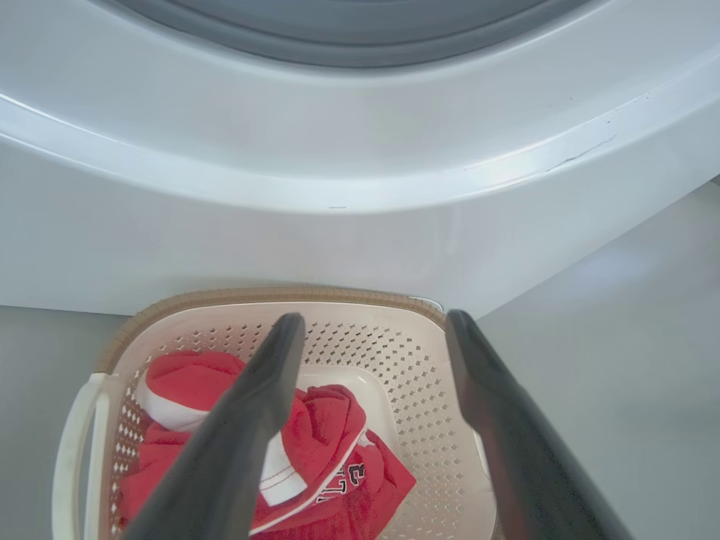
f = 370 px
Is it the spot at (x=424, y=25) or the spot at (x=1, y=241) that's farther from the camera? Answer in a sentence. Seen from the camera, of the spot at (x=424, y=25) and the spot at (x=1, y=241) the further one is the spot at (x=1, y=241).
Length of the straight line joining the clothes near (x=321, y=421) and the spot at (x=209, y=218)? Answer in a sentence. From the clothes near (x=321, y=421) to the spot at (x=209, y=218) it is 6.5 inches.
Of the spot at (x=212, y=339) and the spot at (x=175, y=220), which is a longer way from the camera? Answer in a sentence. Between the spot at (x=175, y=220) and the spot at (x=212, y=339), the one that lies farther from the camera is the spot at (x=212, y=339).
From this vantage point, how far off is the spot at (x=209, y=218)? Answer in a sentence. The spot at (x=209, y=218) is at a depth of 9.8 inches.
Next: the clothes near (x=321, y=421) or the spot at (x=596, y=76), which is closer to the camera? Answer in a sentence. Comparing the clothes near (x=321, y=421) and the spot at (x=596, y=76), the smaller distance from the camera belongs to the spot at (x=596, y=76).
